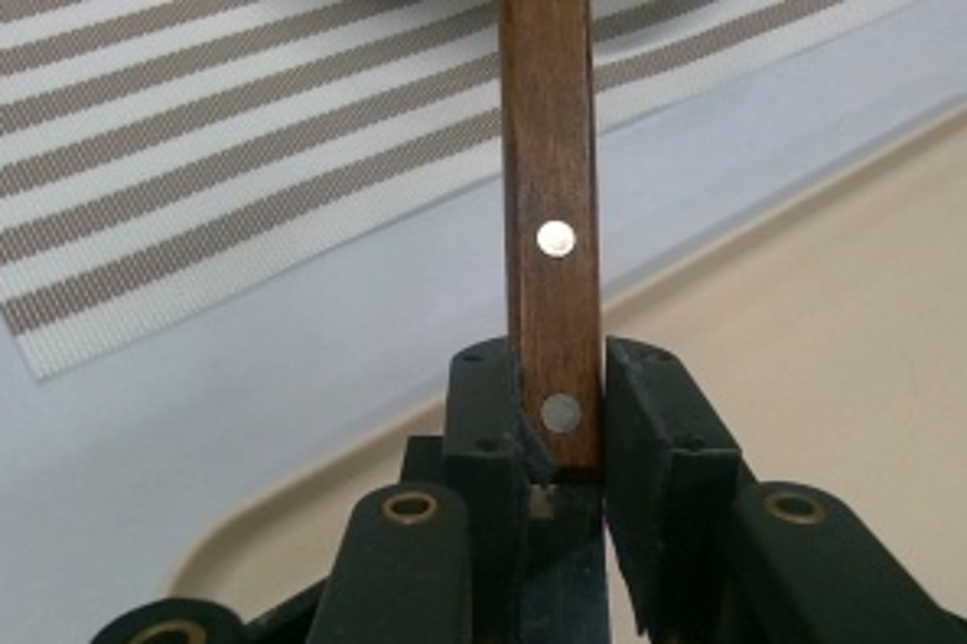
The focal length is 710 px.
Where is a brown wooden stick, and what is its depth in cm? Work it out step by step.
Position in the image: (568, 300)
Edge pixels: (509, 240), (597, 237)
Size in pixels = √((597 − 509)² + (240 − 237)²) = 88 px
True size ≈ 1.3 cm
Distance from the camera = focal length × true size ÷ size in pixels = 710 × 1.3 ÷ 88 = 10.5 cm
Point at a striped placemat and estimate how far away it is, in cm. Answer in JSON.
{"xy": [170, 141], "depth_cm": 21.5}
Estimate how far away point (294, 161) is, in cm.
21.8
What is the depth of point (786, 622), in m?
0.061
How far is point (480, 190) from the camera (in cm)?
22.5
